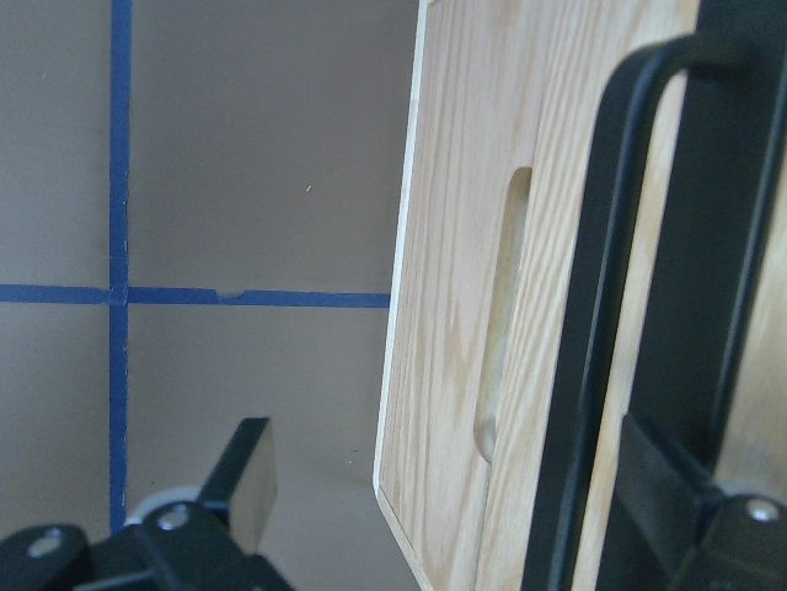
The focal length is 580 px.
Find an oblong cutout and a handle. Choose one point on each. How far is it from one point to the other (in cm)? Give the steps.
Oblong cutout: pixel (504, 320), depth: about 24.1 cm
Handle: pixel (603, 309), depth: about 12.8 cm
Difference across the image: about 0.8 cm
Depth difference = 24.1 - 12.8 = 11.3 cm
Distance = sqrt(difference across the image^2 + depth difference^2) = sqrt(0.8^2 + 11.3^2) = 11.3 cm
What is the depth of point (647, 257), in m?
0.150
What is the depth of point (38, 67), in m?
0.299
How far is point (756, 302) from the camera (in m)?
0.121
